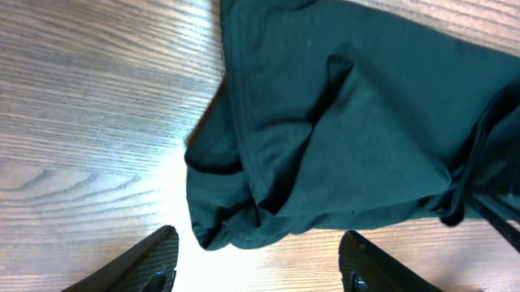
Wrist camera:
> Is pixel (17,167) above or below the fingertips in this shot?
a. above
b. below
a
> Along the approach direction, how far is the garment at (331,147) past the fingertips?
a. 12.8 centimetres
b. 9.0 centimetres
a
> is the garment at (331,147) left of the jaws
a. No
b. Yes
a
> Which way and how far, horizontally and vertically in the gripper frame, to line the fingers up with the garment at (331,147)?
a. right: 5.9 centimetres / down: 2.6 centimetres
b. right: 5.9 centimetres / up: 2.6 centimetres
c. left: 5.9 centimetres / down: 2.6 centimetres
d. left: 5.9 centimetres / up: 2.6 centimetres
a
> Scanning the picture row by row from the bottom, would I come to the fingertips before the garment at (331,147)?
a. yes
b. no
a
